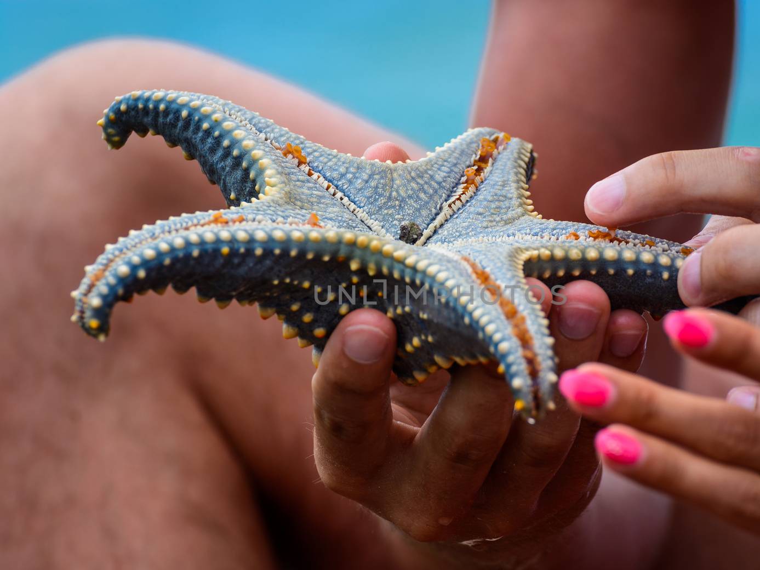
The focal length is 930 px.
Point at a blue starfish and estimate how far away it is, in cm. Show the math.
Location: (371, 244)
Edges: (108, 143), (682, 305)
Apparent size = sqrt((682 - 108)^2 + (305 - 143)^2) = 596 px
Physical size: about 15.5 cm
Depth = focal length * physical size / apparent size = 930 * 15.5 / 596 = 24.2 cm
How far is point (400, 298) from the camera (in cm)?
23.6
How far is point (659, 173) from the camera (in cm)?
26.3
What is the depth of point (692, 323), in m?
0.200
